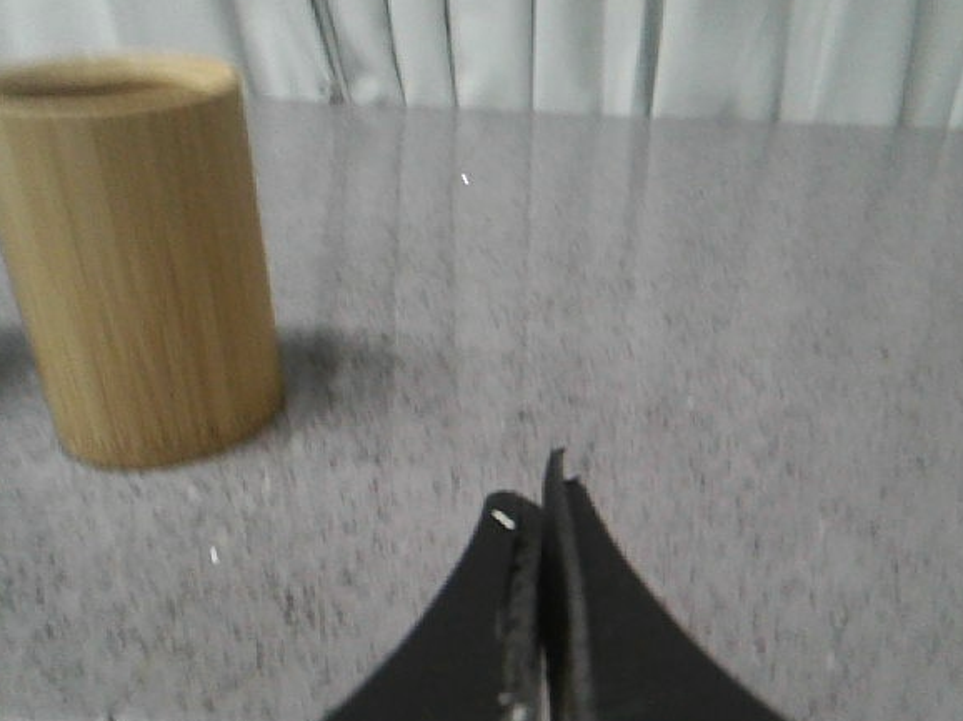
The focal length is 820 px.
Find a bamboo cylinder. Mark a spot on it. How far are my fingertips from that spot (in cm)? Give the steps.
Where the fingertips would meet: at (543, 552), depth ~ 11.7 cm
Bamboo cylinder: at (139, 255), depth ~ 25.1 cm
Ahead = object depth - fingertip depth = 25.1 - 11.7 = 13.4 cm
Right of the fingertips ~ -11.9 cm
Down from the fingertips ~ -5.4 cm
Total distance = sqrt(ahead**2 + right**2 + down**2) = sqrt(13.4**2 + (-11.9)**2 + (-5.4)**2) = 18.7 cm
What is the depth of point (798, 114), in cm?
72.9
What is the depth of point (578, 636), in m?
0.076
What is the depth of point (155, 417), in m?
0.278
